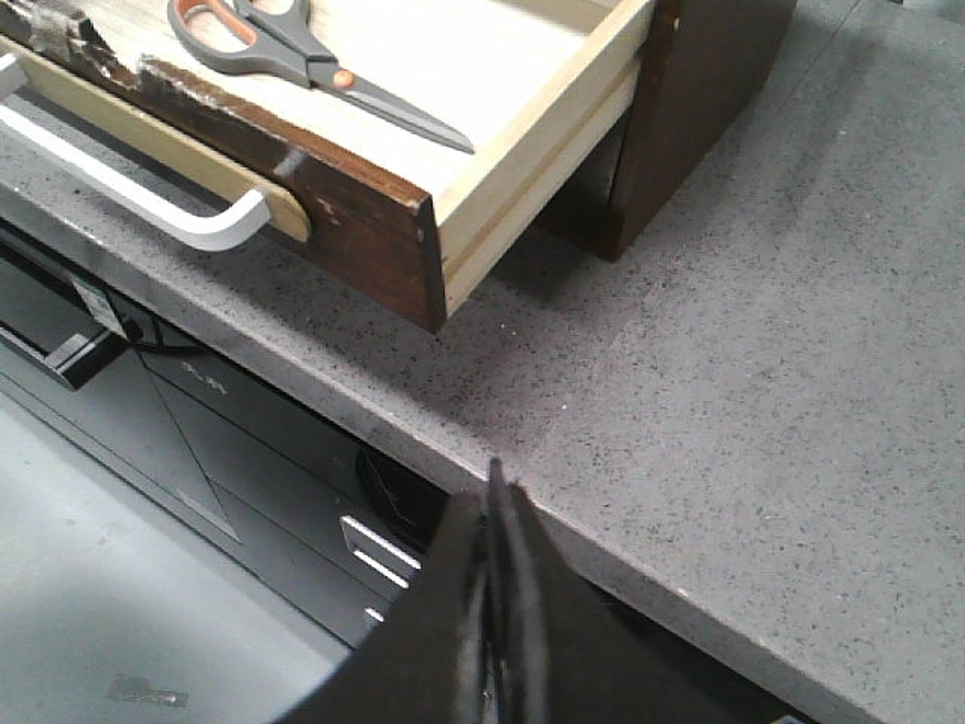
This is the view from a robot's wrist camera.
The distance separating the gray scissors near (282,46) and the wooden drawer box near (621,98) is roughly 177 mm.
